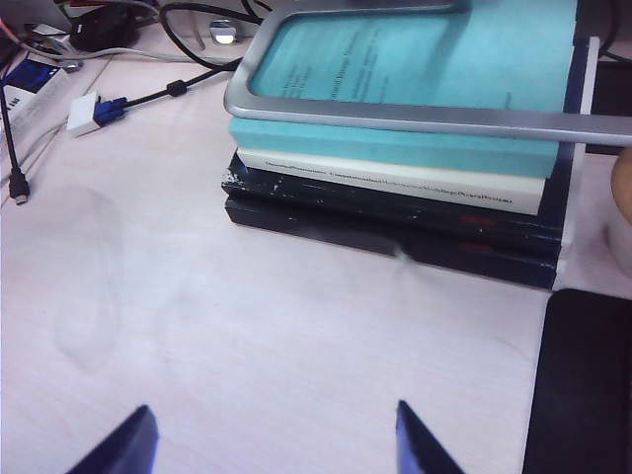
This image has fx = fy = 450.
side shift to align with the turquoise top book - 13.6 cm to the right
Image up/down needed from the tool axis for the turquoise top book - Up
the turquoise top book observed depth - 34.0 cm
